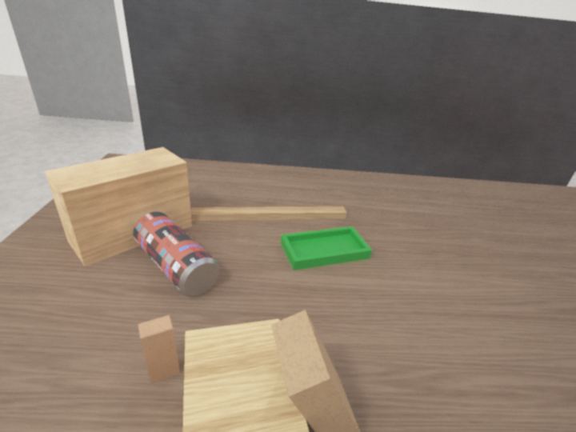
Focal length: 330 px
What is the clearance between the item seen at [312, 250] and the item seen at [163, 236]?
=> 4 in
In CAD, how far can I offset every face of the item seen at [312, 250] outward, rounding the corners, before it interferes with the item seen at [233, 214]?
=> 2 in
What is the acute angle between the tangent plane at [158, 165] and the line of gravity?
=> 88°
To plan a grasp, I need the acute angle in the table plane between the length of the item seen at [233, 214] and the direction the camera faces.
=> 78°
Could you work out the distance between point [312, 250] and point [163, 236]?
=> 8 in
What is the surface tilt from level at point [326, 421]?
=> 90°
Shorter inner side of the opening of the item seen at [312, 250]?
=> 2 in
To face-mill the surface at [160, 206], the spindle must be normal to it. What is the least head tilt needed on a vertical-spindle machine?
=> 90°
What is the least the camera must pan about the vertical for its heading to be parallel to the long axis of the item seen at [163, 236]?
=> 46°
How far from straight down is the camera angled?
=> 58°
